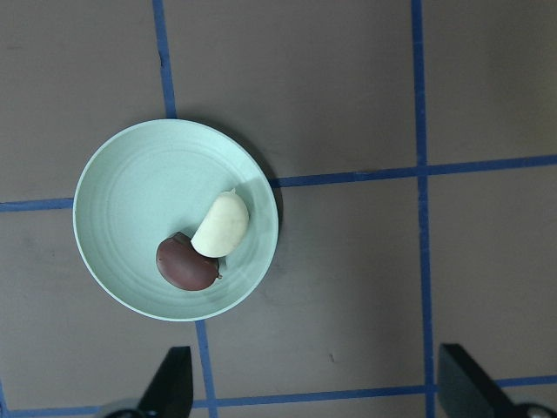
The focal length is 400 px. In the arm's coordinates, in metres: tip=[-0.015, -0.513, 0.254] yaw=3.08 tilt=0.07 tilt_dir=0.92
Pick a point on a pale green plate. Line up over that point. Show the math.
Pale green plate: at (150, 185)
Where the gripper would land: (302, 226)
Error right in the image ~ -0.154 m
Error up in the image ~ 0.045 m
Image right, in the arm's axes = (cos(yaw), sin(yaw)) = (cos(3.08), sin(3.08)) = (-0.998, 0.062)
Image up, in the arm's axes = (-sin(yaw), cos(yaw)) = (-0.062, -0.998)
Move = error right * image right + error up * image up = -0.154 * (-0.998, 0.062) + 0.045 * (-0.062, -0.998) = (0.151, -0.054) m
New position = tip + move = (-0.015, -0.513) + (0.151, -0.054) = (0.136, -0.567) m
Length of the move = sqrt(0.151**2 + (-0.054)**2) = 0.160 m
Lined up already (within 0.02 m)? 0.160 >= 0.02, so no
